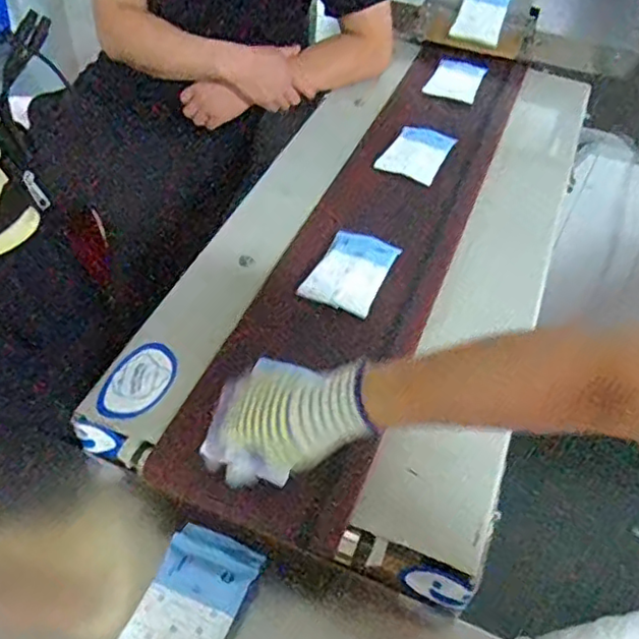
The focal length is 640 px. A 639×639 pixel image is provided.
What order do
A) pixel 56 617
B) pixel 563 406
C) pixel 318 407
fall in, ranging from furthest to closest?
1. pixel 56 617
2. pixel 318 407
3. pixel 563 406

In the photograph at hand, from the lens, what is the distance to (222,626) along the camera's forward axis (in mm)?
559

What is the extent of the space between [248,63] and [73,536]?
0.784 metres

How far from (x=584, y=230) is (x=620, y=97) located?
1.097 feet

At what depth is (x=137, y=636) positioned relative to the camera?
552 mm

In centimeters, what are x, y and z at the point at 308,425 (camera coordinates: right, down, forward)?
(-0.8, 8.3, 50.2)

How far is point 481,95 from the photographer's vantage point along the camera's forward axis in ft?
3.723

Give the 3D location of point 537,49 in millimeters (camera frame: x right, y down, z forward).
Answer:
(391, -484, 1151)

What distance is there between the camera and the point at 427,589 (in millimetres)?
615

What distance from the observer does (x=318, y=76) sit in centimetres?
109.1

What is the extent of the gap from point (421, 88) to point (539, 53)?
0.224 m

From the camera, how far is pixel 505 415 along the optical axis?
0.458 meters

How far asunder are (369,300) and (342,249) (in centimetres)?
10.9

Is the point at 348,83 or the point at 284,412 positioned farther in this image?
the point at 348,83

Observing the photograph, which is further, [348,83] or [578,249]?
[578,249]

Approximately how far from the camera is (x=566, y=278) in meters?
1.561

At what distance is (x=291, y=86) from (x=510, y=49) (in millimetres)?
422

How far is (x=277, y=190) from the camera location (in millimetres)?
1020

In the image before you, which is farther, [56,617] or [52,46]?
[52,46]

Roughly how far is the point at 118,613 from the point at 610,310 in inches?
50.84

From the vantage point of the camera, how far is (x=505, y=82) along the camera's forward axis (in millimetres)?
1162

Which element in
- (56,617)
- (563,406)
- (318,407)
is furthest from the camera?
(56,617)

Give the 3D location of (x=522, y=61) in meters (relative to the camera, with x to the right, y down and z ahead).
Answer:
(0.369, -0.469, 1.168)
